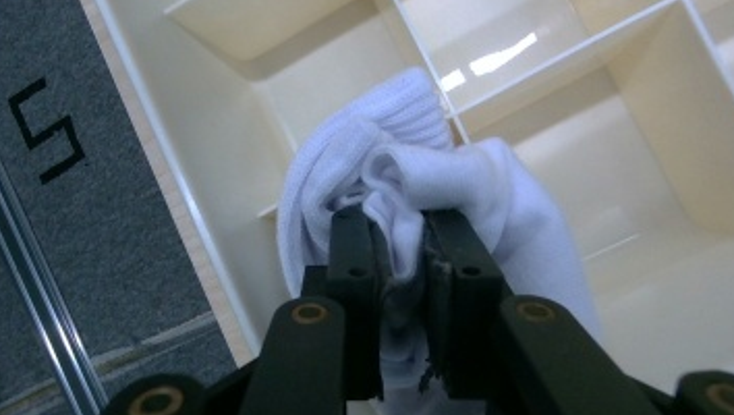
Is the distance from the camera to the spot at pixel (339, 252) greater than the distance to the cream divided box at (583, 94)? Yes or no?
No.
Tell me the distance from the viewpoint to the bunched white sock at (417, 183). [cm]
About 8.9 cm from the camera.
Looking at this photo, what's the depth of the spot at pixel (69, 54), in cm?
Depth: 86.4 cm.
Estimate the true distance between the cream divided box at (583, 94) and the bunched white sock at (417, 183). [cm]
Around 9.6 cm, point to point.
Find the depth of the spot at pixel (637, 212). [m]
Looks like 0.150 m.
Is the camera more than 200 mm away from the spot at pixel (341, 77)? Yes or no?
No.
